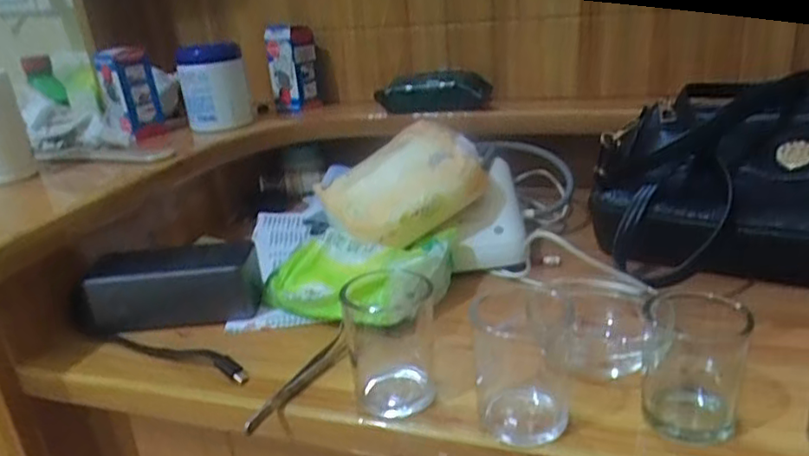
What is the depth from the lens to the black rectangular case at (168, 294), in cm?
50.4
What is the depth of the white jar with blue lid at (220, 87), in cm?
69.8
